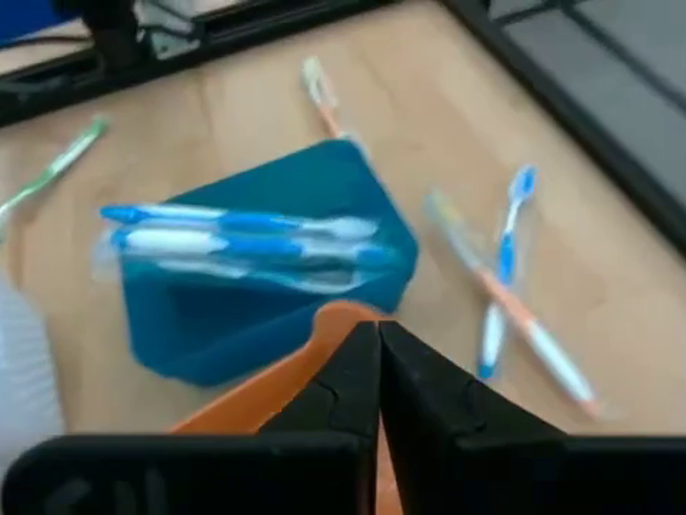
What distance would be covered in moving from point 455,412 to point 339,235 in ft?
0.848

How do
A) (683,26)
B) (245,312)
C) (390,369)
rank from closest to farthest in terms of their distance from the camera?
(390,369)
(245,312)
(683,26)

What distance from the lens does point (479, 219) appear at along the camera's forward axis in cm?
37.5

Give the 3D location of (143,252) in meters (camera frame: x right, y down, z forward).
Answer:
(-0.124, -0.003, 0.285)

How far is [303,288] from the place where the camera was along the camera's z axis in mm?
308

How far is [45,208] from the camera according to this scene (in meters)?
0.426

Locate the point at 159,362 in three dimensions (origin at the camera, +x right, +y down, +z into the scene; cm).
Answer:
(-10.7, 6.1, 26.7)

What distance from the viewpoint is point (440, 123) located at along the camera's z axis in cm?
43.9

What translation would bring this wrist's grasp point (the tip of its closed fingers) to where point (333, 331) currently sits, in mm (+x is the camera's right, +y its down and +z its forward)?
(-12, 23, 156)

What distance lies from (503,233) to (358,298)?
13.7 centimetres

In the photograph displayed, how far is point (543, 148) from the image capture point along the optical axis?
41.0cm

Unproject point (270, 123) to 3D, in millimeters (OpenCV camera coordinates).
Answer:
(-72, -132, 459)

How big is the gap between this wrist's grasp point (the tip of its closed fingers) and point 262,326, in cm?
17.4

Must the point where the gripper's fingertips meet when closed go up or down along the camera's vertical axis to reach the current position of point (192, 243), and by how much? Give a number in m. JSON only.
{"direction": "up", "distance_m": 0.028}

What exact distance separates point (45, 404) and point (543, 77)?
0.484 metres

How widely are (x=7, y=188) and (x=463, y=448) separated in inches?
20.81

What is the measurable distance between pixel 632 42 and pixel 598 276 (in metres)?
1.899

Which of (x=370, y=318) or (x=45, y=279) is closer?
(x=370, y=318)

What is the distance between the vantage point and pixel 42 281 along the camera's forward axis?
38.1cm

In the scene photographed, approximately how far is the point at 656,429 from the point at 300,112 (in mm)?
384

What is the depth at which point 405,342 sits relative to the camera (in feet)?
0.301

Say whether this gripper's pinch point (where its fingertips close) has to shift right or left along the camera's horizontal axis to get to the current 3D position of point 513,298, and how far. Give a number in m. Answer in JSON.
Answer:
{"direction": "right", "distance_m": 0.109}

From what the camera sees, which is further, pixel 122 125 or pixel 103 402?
pixel 122 125

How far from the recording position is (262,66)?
1.677 ft

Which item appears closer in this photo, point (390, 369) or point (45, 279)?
point (390, 369)

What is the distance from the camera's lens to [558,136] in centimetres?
41.5

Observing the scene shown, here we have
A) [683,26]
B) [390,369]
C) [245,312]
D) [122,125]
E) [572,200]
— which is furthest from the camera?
[683,26]
